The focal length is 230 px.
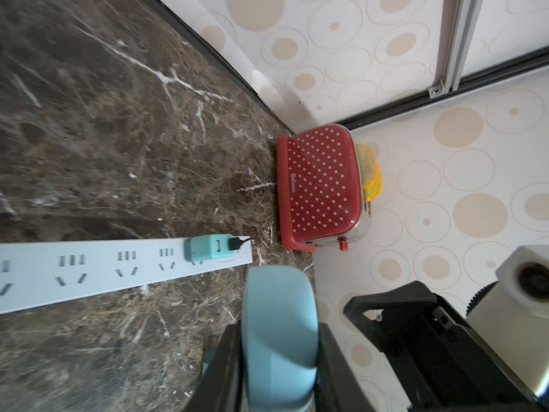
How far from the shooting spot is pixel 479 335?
6.61 inches

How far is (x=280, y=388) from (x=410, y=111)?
78.7 cm

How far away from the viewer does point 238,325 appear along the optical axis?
0.299ft

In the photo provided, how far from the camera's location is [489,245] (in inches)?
21.83

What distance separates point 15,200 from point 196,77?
0.975ft

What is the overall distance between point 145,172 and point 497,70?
2.692 feet

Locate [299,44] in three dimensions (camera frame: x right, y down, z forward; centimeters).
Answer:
(5.5, -32.8, 49.9)

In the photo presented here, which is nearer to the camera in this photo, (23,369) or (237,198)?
(23,369)

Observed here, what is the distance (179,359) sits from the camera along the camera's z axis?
28.3cm

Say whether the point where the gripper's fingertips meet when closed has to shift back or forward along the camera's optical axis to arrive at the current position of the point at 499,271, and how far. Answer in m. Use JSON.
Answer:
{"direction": "forward", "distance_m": 0.060}

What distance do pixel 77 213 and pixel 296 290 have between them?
0.238m

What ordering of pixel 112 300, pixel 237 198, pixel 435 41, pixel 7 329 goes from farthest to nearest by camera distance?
1. pixel 435 41
2. pixel 237 198
3. pixel 112 300
4. pixel 7 329

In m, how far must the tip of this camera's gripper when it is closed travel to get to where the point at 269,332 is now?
0.025

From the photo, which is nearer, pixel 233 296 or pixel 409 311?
pixel 409 311

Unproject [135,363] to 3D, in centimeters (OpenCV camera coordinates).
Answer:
(-14.5, 15.3, 24.0)

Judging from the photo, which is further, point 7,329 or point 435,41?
point 435,41

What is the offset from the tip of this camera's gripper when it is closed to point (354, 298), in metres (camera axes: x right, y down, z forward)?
(0.060, 0.014, 0.077)

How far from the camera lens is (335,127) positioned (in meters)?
0.523

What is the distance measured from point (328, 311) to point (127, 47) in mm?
756

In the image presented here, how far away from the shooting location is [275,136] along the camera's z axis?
0.616 metres

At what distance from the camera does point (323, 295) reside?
0.743 m

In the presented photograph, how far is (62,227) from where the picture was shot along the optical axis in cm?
20.7

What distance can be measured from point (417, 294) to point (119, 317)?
280 millimetres

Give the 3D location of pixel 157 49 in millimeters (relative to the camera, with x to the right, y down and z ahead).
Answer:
(-167, -210, 330)

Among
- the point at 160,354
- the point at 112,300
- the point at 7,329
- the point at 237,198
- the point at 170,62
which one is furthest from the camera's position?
the point at 237,198

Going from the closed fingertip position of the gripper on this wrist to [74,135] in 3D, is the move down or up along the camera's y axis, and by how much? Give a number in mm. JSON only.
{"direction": "up", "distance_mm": 115}

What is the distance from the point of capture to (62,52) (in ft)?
0.751
